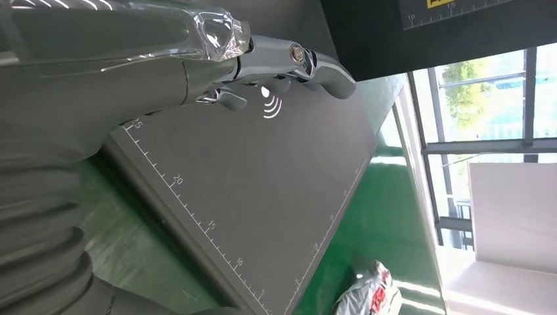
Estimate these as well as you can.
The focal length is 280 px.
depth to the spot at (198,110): 190 millimetres
